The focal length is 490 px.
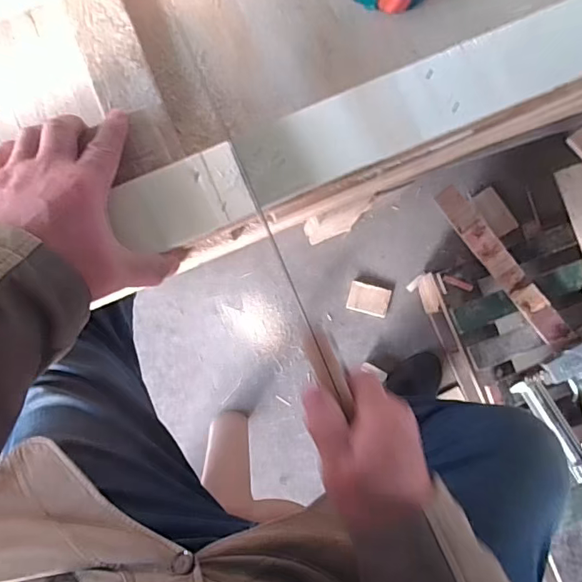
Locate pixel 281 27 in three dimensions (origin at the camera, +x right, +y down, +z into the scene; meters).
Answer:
(-0.010, -0.228, 0.446)

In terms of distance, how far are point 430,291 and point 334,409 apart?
2.272 ft

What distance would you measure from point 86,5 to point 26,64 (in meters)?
0.07

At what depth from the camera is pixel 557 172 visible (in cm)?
96.8

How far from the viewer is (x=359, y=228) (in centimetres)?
106.2

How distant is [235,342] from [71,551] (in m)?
0.64

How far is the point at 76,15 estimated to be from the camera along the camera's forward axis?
1.390 feet

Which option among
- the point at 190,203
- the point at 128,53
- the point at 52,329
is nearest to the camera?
the point at 52,329

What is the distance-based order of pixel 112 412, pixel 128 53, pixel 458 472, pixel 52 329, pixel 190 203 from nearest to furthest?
1. pixel 52 329
2. pixel 190 203
3. pixel 128 53
4. pixel 458 472
5. pixel 112 412

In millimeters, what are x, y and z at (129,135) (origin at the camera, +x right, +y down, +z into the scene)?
(-129, -121, 390)

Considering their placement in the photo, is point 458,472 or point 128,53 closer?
point 128,53

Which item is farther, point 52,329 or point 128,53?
point 128,53

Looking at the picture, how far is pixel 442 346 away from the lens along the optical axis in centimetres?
102.3

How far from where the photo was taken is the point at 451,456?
1.663 ft

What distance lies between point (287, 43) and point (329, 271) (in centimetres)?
62.6

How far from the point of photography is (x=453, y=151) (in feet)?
1.45

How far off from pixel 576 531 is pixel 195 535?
796 millimetres

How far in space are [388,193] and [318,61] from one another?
23.89 inches

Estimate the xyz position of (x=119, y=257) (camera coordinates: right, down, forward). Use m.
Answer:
(-0.122, -0.022, 0.342)

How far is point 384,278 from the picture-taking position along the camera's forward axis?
1.03 m

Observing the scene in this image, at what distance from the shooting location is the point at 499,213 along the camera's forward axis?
3.499 feet

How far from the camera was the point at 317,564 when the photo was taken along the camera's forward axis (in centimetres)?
39.5

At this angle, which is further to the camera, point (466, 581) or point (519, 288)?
point (519, 288)
